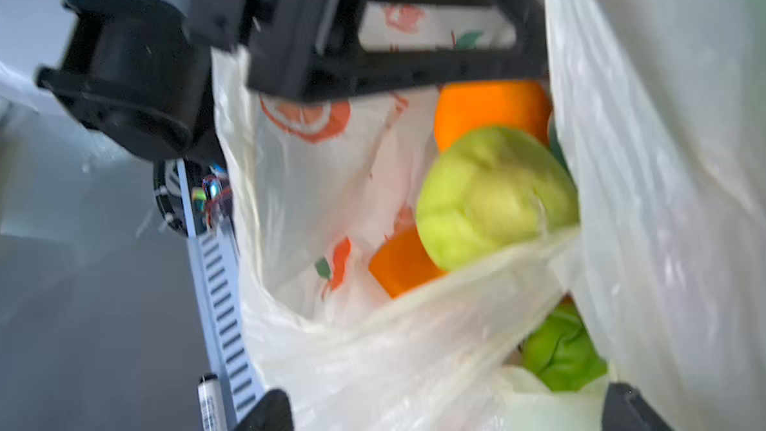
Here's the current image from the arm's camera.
- Follow the gripper's pointing line: does it get within 4 centimetres of the lime-green fruit at 561,358?
- no
- fingertips to the yellow-green fruit at 496,191, full move in tool frame pls
- 2.3 centimetres to the right, 0.5 centimetres up, 7.7 centimetres forward
- how far in front of the tool tip is the lime-green fruit at 561,358, along the approach
- 7.4 centimetres
